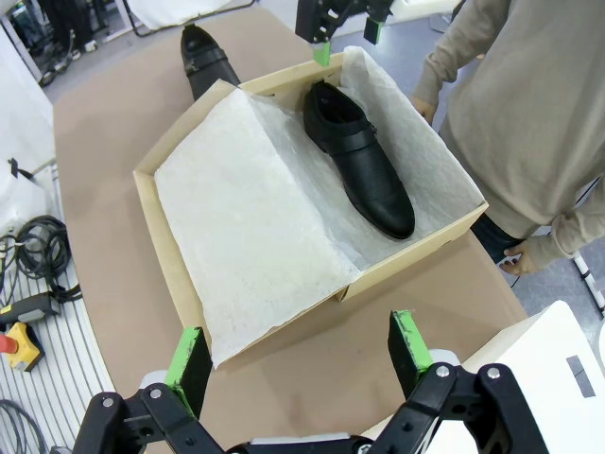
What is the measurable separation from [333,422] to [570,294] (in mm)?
1537

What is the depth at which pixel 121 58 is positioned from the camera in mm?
2050

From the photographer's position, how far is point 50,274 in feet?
1.966

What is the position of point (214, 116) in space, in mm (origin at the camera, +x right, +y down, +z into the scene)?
(-132, -175, 478)

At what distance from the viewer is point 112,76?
2.211ft

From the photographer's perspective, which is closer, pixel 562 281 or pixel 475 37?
pixel 475 37

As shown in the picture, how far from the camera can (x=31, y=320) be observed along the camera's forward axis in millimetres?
552

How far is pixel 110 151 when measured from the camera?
578mm

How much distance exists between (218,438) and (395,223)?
0.389 metres

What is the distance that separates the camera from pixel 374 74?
19.14 inches

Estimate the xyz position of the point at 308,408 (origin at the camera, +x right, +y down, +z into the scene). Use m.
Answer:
(0.007, 0.227, 0.407)

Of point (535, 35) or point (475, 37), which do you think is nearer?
point (535, 35)

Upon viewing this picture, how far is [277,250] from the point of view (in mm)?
401

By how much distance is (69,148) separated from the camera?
58.8 cm

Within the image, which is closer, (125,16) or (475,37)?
(475,37)

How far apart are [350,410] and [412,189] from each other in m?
0.343

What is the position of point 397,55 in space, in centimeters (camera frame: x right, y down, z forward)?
(63.3, -119.9, 201.9)

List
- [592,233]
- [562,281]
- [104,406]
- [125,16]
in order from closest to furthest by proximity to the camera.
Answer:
[104,406], [592,233], [562,281], [125,16]

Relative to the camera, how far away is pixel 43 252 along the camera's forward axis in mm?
605

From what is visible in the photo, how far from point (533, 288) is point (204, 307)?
1476 mm

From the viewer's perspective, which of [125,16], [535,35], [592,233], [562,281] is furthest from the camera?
[125,16]

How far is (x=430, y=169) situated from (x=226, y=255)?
1.029 feet

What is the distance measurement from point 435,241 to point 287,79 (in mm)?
325
